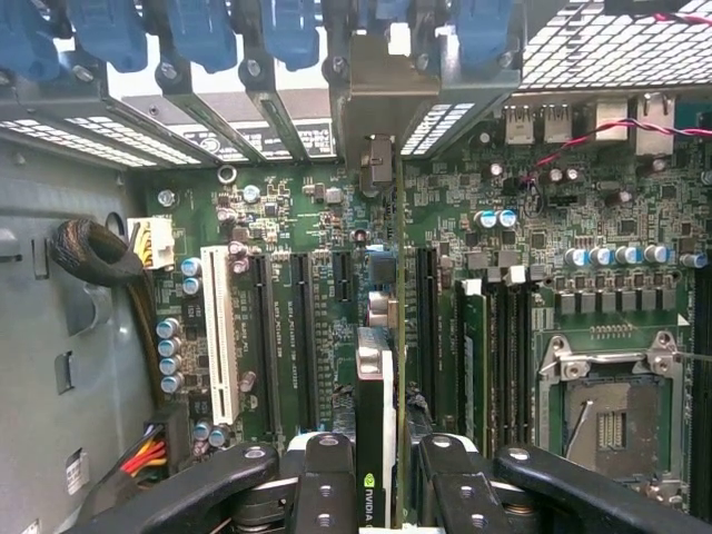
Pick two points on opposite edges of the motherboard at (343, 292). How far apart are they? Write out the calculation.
Physical span ≈ 27.7 cm
Opposite edges: (154, 275), (692, 324)
Apparent span = √((692 - 154)² + (324 - 275)²) = 540 px
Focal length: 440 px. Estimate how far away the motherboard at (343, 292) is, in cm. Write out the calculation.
Depth = focal length · physical span / apparent span = 440 · 27.7 / 540 = 22.6 cm
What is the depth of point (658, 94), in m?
0.18
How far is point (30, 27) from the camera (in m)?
0.09
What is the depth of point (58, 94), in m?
0.10
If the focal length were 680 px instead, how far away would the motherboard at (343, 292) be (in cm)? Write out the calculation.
Depth = focal length · physical span / apparent span = 680 · 27.7 / 540 = 34.9 cm
